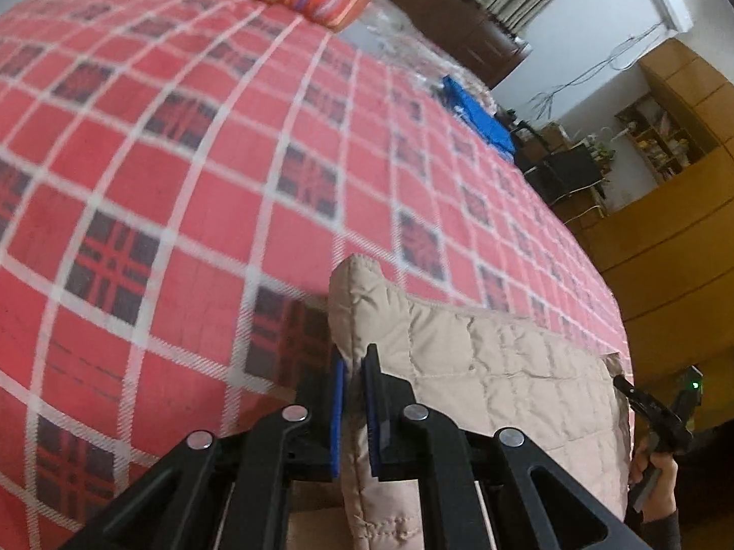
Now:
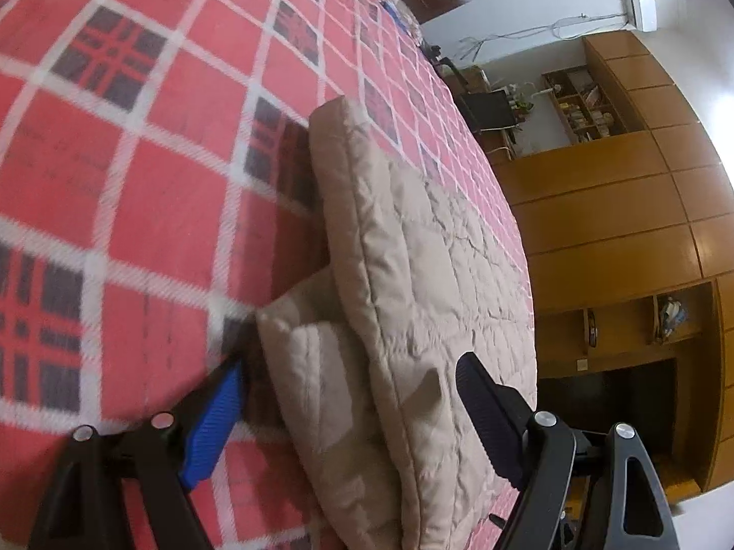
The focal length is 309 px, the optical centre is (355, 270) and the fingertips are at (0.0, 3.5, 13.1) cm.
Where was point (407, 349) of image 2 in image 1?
[394, 533]
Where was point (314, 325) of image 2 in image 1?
[294, 516]
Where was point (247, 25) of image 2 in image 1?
[244, 197]
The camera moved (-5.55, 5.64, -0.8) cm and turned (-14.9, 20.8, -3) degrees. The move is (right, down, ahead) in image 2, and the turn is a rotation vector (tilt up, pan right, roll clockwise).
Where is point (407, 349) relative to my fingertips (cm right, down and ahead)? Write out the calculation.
Match in image 1: (394, 533)
Lens distortion: large, but it has little effect on this depth
With the camera's turn undone = (394, 533) rotated by (14.9, -20.8, 3) degrees = (272, 420)
Disparity in x = 272 - 407 = -135 px
Pixels from centre = 272 - 355 = -83 px
Depth = (focal length × move right - pixels from centre × move ahead) / disparity = (309 × (-5.55) - (-83) × (-0.8)) / (-135) = (-1714.95 - 66.4) / (-135) = -1781.35 / (-135) = 13.2 cm
Right of the camera = (x - centre x) × depth / focal length = (407 - 355) × 13.2 / 309 = 2.2 cm
Down from the camera = (y - centre y) × depth / focal length = (349 - 270) × 13.2 / 309 = 3.4 cm
Offset = (right, down, depth) - fingertips = (2.2, 3.4, 13.2) - (0.0, 3.5, 13.1) = (2.2, -0.1, 0.1) cm
Is that point where the fingertips would close? maybe
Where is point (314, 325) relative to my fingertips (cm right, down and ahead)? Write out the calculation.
Match in image 1: (294, 516)
Lens distortion: too large to triangulate
Depth by eye ≈ 12.0 cm
Right of the camera = (x - centre x) × depth / focal length = (314 - 355) × 12.0 / 309 = -1.6 cm
Down from the camera = (y - centre y) × depth / focal length = (325 - 270) × 12.0 / 309 = 2.1 cm
Offset = (right, down, depth) - fingertips = (-1.6, 2.1, 12.0) - (0.0, 3.5, 13.1) = (-1.6, -1.4, -1.1) cm
Is that point where the fingertips would close? maybe
